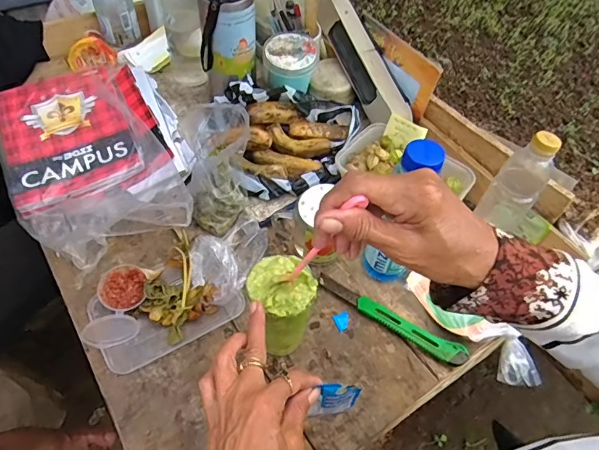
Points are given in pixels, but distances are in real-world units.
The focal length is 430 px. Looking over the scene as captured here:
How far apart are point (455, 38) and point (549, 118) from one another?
25.5cm

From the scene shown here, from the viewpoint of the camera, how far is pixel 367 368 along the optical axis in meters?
0.509

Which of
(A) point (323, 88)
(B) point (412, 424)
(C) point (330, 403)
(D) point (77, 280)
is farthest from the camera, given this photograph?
(B) point (412, 424)

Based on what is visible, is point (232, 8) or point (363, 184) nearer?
point (363, 184)

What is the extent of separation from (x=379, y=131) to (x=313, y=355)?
341 millimetres

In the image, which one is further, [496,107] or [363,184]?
[496,107]

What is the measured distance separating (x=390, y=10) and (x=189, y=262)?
2.261 ft

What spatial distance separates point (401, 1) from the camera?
3.027 feet

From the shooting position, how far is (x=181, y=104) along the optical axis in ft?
2.403

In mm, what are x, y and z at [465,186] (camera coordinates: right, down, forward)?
(231, -54, 602)

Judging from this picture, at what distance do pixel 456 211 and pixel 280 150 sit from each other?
0.423 m

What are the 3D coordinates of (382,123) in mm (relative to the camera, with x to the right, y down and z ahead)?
(126, -153, 657)

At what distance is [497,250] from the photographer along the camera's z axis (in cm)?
27.8

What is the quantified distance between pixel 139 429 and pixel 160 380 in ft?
0.175

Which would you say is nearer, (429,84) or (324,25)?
(429,84)

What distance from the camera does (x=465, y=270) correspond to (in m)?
0.272

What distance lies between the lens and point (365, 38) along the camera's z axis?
70.1cm

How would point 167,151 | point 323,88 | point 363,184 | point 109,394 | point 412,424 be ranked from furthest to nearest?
point 412,424 → point 323,88 → point 167,151 → point 109,394 → point 363,184

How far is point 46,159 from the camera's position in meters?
0.652

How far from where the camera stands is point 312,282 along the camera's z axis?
1.401ft

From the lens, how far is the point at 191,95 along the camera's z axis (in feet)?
2.471

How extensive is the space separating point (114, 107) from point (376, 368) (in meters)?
0.568

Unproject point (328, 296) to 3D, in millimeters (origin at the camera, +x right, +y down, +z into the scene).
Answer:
(37, 93, 564)
